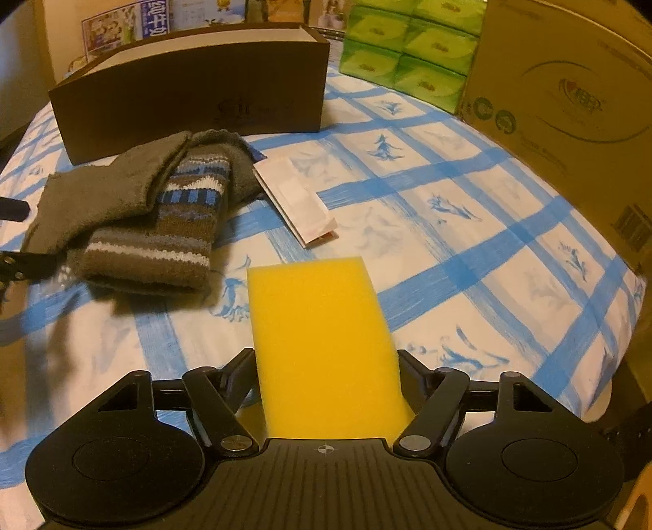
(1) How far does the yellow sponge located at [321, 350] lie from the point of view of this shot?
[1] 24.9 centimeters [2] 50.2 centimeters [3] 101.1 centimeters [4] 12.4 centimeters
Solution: [4] 12.4 centimeters
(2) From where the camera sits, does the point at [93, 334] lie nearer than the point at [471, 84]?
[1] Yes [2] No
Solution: [1] Yes
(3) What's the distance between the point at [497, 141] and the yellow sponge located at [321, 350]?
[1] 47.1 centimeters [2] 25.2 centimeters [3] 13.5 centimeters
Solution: [1] 47.1 centimeters
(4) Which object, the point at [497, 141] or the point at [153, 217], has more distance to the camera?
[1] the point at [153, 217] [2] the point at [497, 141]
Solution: [2] the point at [497, 141]
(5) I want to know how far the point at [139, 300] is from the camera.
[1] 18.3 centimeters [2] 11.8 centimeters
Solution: [1] 18.3 centimeters
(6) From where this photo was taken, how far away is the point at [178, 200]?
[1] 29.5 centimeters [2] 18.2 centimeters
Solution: [2] 18.2 centimeters
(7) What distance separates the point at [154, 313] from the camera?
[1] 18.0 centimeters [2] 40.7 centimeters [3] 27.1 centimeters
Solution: [1] 18.0 centimeters
